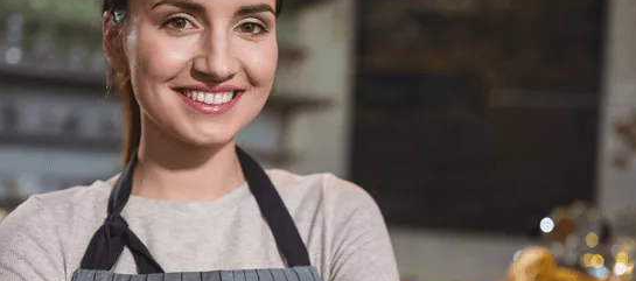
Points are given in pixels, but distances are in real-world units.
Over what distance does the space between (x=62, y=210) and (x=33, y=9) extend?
2747mm

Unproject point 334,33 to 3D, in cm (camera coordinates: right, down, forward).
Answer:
(8, -50, 475)

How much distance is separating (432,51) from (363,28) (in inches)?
13.2

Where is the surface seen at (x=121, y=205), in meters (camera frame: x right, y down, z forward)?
(-0.25, 0.08, 1.28)

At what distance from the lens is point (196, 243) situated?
1275mm

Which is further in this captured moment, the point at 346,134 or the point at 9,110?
the point at 346,134

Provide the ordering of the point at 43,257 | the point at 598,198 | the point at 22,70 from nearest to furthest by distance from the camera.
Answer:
the point at 43,257 → the point at 22,70 → the point at 598,198

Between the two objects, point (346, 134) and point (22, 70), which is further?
point (346, 134)

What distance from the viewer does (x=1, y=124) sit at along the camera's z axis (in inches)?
154

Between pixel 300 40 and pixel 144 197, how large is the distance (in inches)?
135

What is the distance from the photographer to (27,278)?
1.19m

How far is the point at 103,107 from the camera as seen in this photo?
429cm

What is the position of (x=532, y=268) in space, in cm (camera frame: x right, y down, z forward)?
(43, 26, 209)

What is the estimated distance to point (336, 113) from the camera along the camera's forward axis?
4.77 m

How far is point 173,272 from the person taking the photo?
1.25 m

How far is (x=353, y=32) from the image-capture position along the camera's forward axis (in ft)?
15.6

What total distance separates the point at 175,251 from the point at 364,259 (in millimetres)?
234

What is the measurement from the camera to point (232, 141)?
135cm

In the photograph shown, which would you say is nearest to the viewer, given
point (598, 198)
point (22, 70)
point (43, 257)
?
point (43, 257)

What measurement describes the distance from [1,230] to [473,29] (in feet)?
11.9

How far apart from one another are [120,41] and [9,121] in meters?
2.80

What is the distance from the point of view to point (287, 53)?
172 inches

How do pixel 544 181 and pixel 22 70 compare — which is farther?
pixel 544 181
